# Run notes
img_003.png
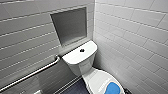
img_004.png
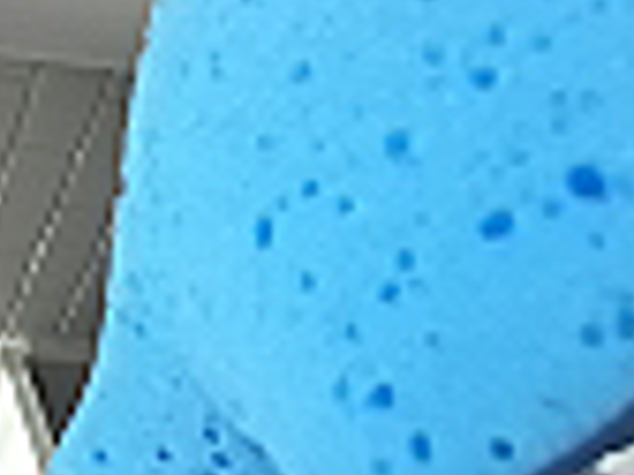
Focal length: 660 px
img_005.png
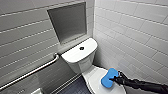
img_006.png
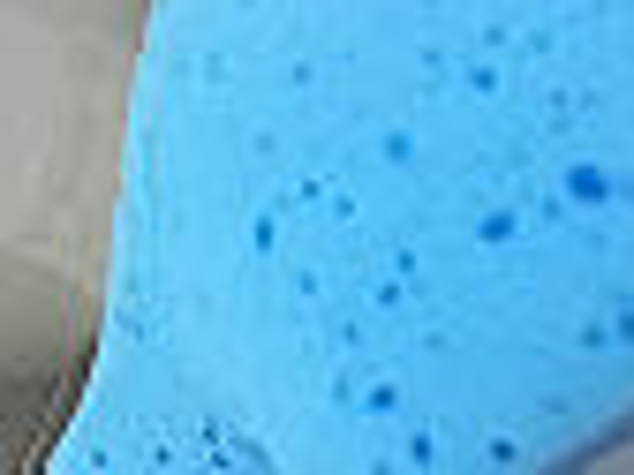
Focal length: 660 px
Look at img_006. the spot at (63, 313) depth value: 45.5 centimetres.
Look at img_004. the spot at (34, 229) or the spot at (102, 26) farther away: The spot at (34, 229).
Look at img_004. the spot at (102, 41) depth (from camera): 52.3 centimetres.
